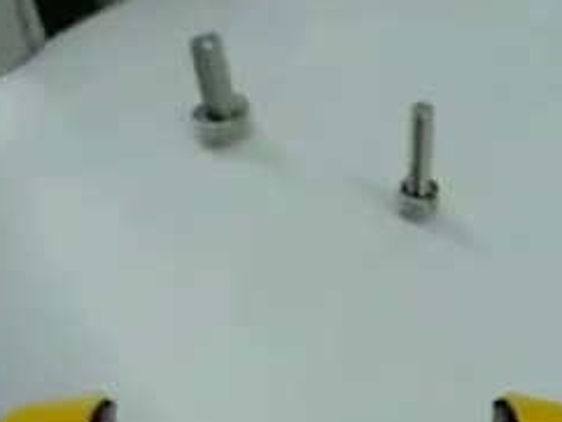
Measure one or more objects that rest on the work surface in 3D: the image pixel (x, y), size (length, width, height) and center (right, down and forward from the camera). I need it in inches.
- metal bolt: [418, 197]; [0.7, 0.4, 2.3]; [2.5, -0.7, 8.7] in

